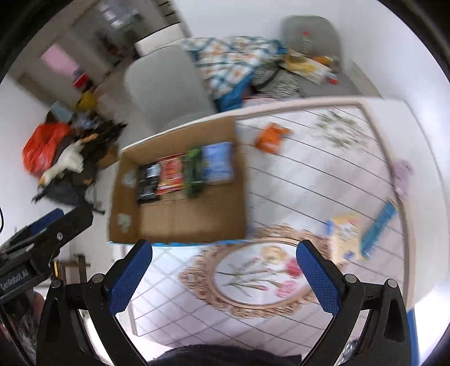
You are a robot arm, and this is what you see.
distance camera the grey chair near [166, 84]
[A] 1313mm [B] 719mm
[B] 719mm
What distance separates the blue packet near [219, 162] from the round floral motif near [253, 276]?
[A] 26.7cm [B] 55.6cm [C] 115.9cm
[A] 26.7cm
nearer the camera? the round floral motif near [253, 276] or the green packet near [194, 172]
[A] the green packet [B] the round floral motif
[B] the round floral motif
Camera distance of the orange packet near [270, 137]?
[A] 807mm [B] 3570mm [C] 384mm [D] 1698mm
[C] 384mm
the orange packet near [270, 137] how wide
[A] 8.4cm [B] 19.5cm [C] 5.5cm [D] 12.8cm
[C] 5.5cm
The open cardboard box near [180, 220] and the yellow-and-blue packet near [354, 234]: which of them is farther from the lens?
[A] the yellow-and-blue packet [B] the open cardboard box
[B] the open cardboard box
